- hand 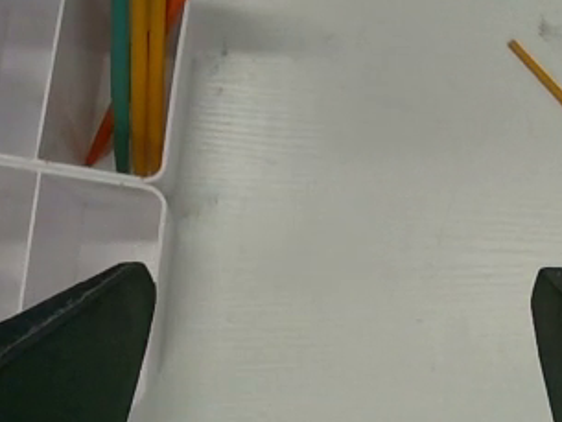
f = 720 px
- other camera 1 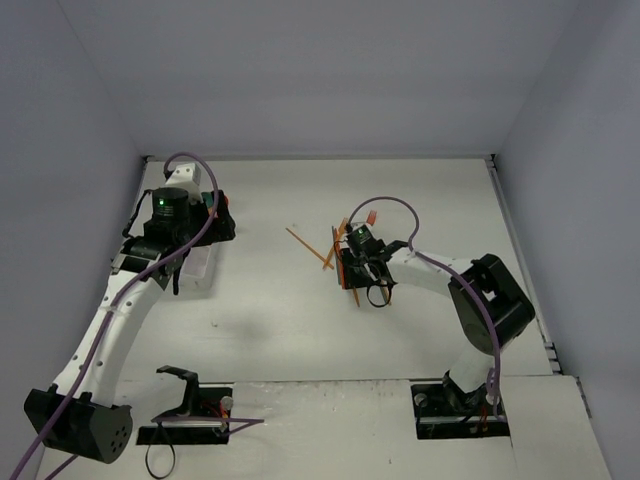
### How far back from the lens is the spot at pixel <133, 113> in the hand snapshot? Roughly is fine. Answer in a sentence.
Judging by eye, the spot at pixel <133, 113> in the hand snapshot is 14 inches from the camera.

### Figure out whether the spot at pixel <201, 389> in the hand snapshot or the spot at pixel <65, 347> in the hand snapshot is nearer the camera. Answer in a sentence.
Between the spot at pixel <65, 347> in the hand snapshot and the spot at pixel <201, 389> in the hand snapshot, the one that comes first in depth is the spot at pixel <65, 347> in the hand snapshot.

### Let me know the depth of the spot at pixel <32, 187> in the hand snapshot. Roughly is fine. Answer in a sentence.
The spot at pixel <32, 187> in the hand snapshot has a depth from the camera of 12 inches.

